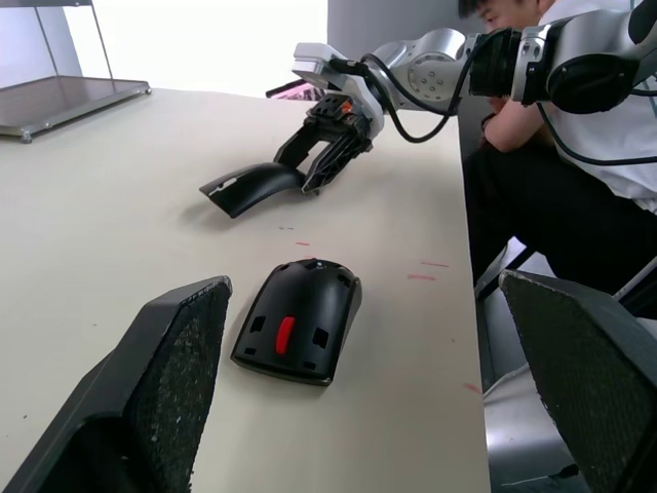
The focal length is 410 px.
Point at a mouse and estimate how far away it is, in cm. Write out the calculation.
Location: (302, 313)
Edge pixels: (254, 302), (346, 335)
Apparent size = sqrt((346 - 254)**2 + (335 - 302)**2) = 98 px
True size ~ 5.8 cm
Distance = focal length * true size / apparent size = 410 * 5.8 / 98 = 24.3 cm
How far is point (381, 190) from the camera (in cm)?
42.2
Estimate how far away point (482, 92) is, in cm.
38.1
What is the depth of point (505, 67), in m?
0.36
